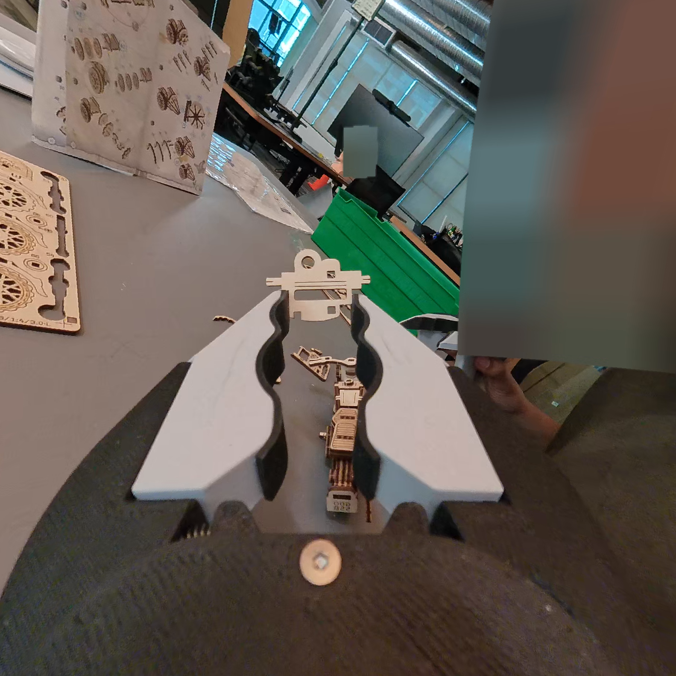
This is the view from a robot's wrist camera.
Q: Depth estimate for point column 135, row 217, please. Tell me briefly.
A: The distance from the camera to point column 135, row 217 is 11.2 inches.
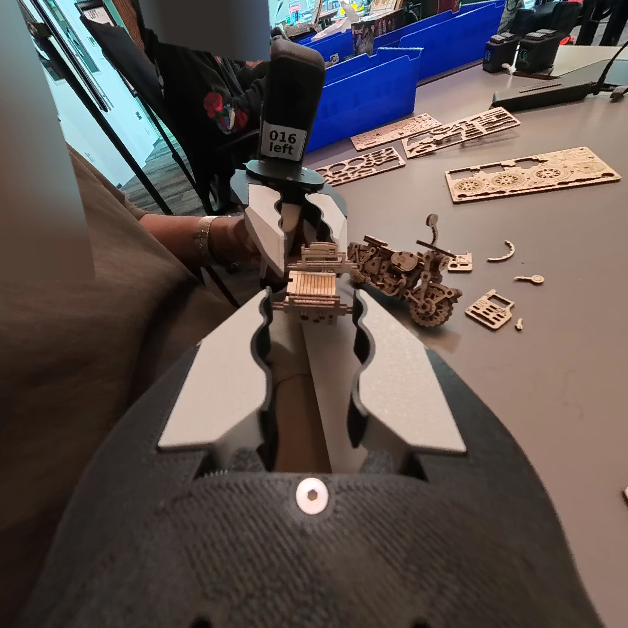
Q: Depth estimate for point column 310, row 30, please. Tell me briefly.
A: The distance from the camera to point column 310, row 30 is 77.4 inches.
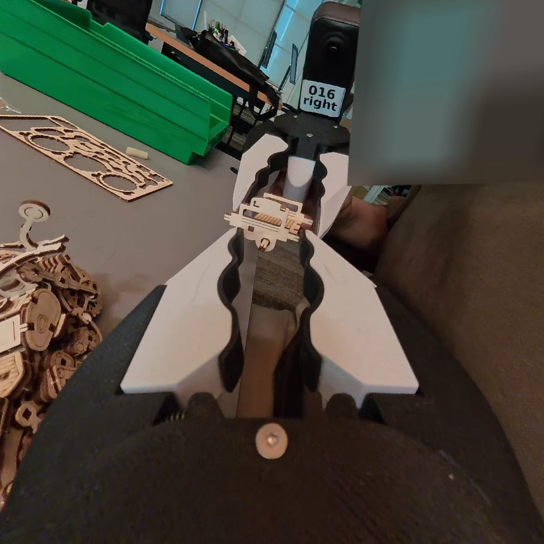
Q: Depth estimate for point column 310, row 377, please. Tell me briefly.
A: The distance from the camera to point column 310, row 377 is 3.1 inches.
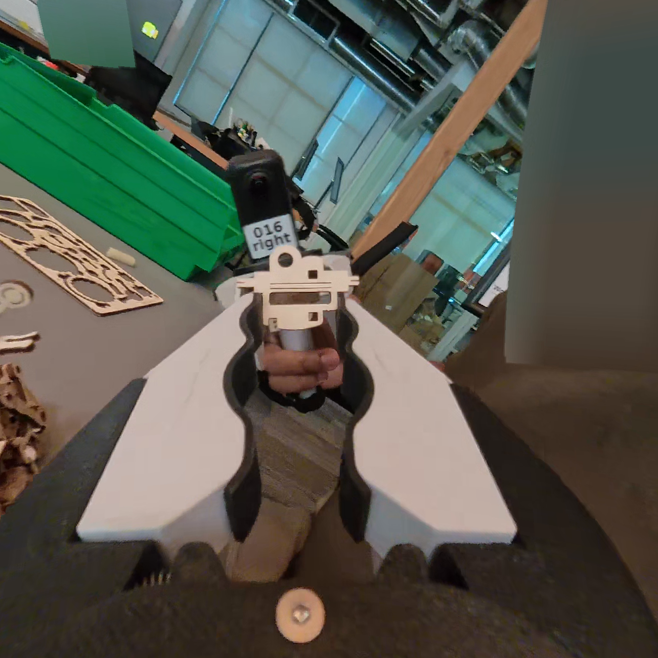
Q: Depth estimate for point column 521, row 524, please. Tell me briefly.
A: The distance from the camera to point column 521, row 524 is 2.6 inches.
